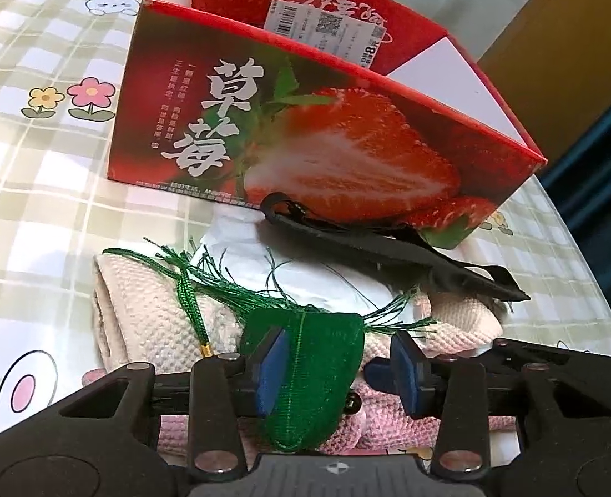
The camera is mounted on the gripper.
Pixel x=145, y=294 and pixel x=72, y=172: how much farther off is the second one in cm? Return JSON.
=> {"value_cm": 7.0}
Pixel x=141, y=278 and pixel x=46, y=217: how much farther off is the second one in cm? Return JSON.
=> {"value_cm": 3.6}
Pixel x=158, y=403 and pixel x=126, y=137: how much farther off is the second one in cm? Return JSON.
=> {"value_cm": 13.9}
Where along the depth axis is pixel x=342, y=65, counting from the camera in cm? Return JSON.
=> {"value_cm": 20.9}
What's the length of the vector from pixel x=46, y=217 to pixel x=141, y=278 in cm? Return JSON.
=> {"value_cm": 9.6}
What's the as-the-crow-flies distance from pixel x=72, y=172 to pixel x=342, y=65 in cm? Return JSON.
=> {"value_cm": 18.6}
